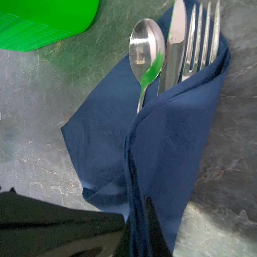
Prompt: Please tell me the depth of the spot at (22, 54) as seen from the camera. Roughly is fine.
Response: Close to 290 millimeters.

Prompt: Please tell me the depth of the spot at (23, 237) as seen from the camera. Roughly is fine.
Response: Close to 80 millimeters.

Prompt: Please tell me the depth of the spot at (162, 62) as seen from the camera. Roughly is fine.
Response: Close to 113 millimeters.

